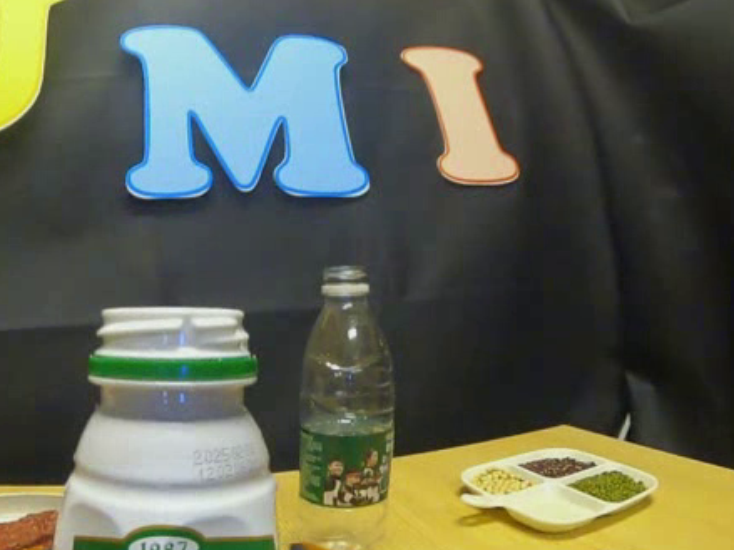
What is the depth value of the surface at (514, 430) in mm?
~860 mm.
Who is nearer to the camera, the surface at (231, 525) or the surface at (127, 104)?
The surface at (231, 525).
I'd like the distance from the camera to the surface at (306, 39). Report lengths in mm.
~760 mm.
